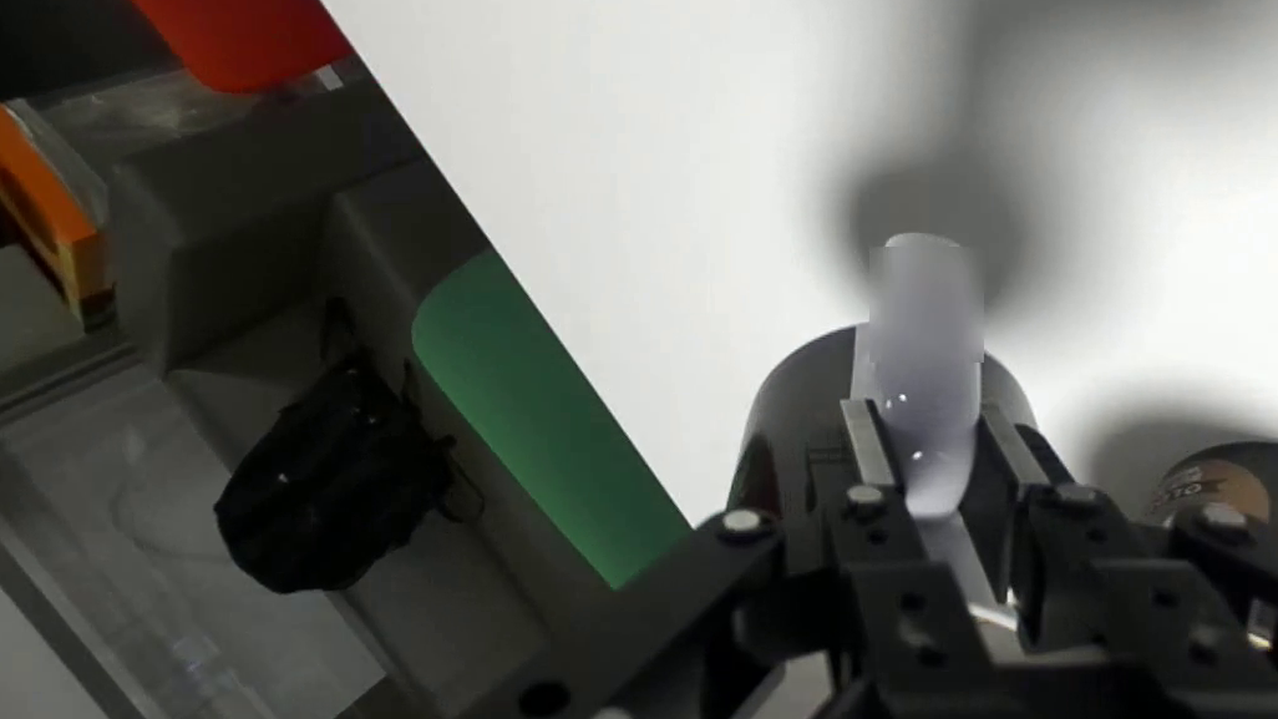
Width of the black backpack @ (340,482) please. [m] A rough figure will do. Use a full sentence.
For the black backpack @ (340,482), the width is 0.5 m.

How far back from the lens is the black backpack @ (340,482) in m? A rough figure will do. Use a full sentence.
The black backpack @ (340,482) appears at a camera distance of 1.7 m.

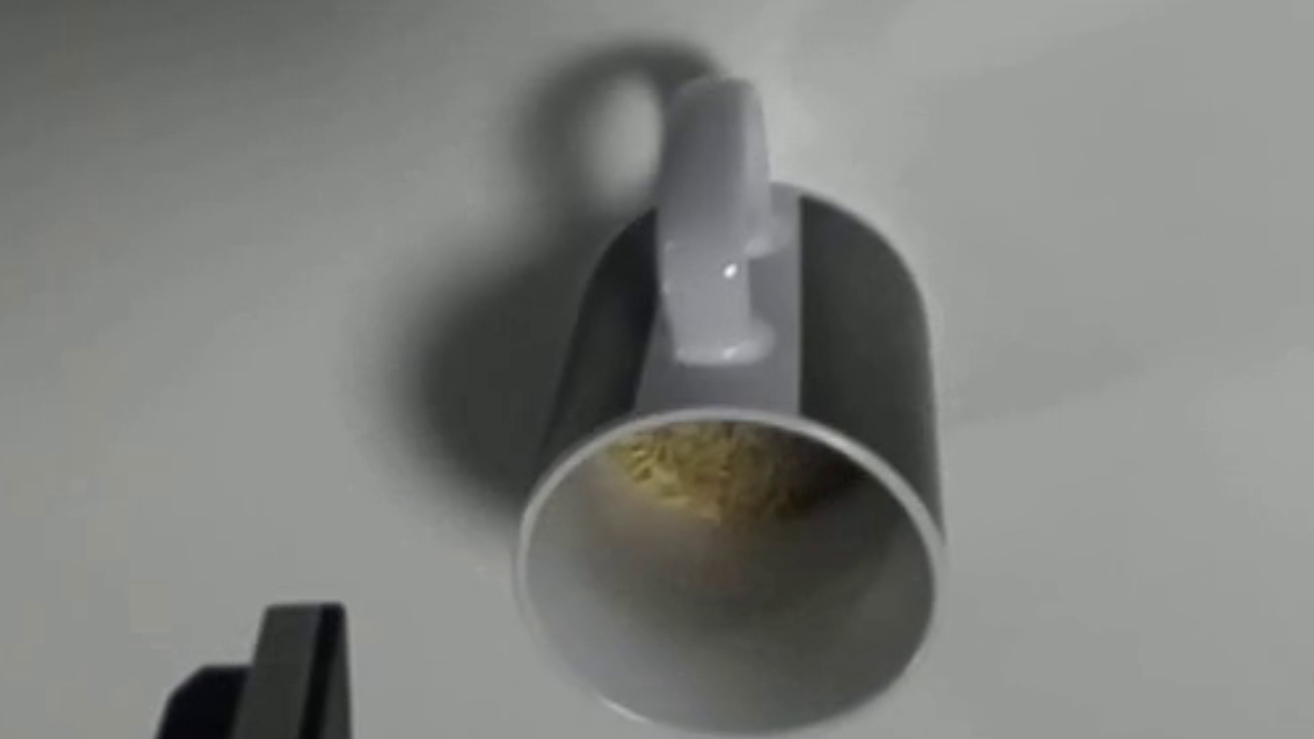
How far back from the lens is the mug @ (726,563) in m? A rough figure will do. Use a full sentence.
The mug @ (726,563) appears at a camera distance of 0.4 m.

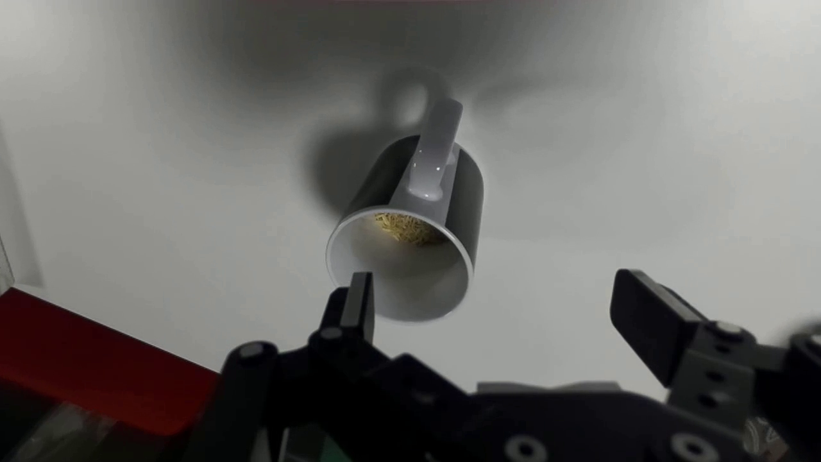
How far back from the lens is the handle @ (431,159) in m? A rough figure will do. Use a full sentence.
The handle @ (431,159) appears at a camera distance of 0.2 m.

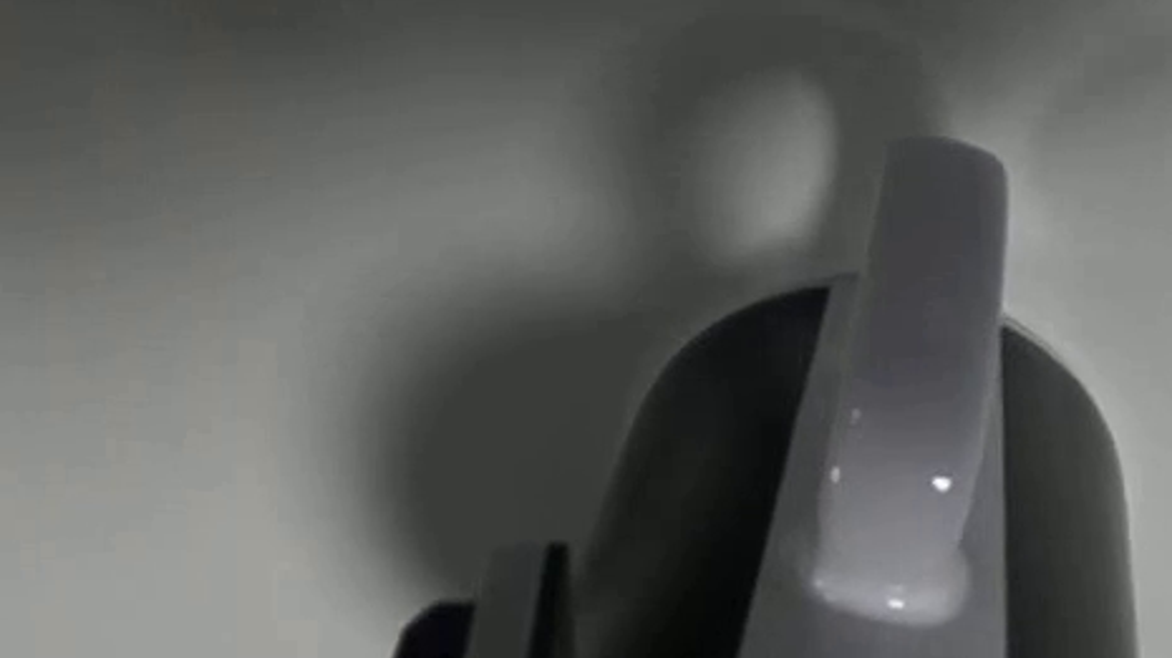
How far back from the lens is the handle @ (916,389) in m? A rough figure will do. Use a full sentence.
The handle @ (916,389) appears at a camera distance of 0.2 m.

